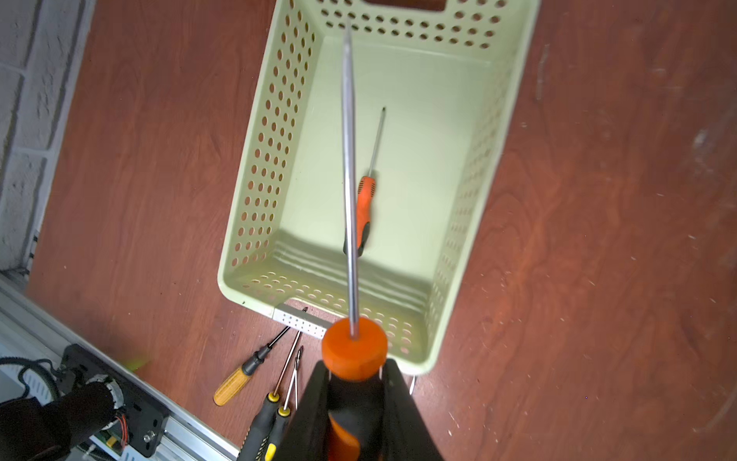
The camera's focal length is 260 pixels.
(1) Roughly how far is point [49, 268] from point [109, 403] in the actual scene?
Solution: 242 mm
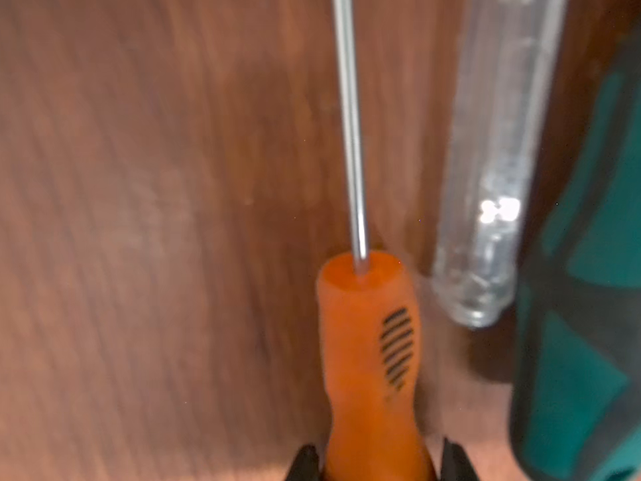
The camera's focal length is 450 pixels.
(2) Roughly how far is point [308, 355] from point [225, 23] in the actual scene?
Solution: 59 mm
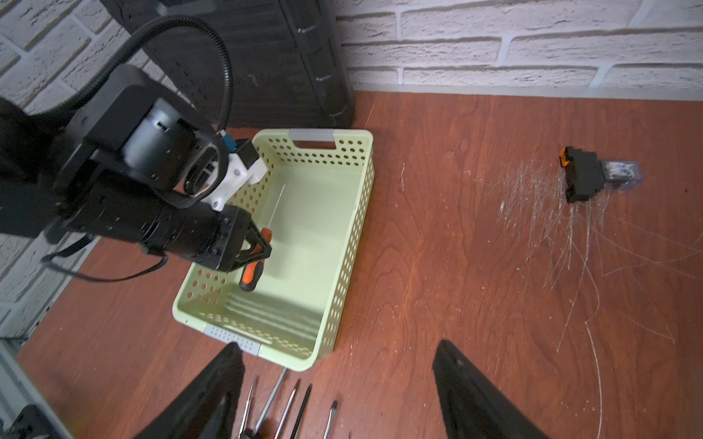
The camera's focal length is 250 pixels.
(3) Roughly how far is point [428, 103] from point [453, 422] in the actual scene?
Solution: 476 mm
